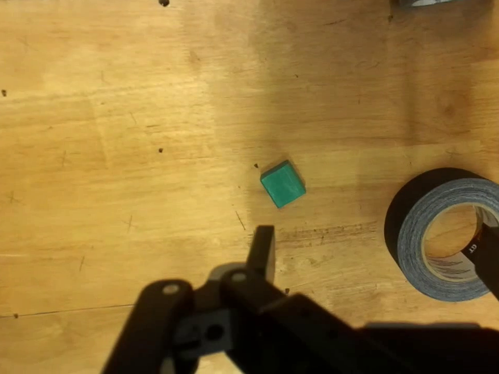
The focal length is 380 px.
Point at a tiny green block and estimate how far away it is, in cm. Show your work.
Location: (280, 181)
Edges: (273, 168), (293, 200)
Apparent span = sqrt((293 - 273)^2 + (200 - 168)^2) = 38 px
Real span ≈ 3.7 cm
Distance from the camera = focal length * real span / apparent span = 380 * 3.7 / 38 = 37.0 cm
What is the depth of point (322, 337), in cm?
8.3
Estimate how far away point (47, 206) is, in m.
0.38
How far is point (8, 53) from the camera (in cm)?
33.7
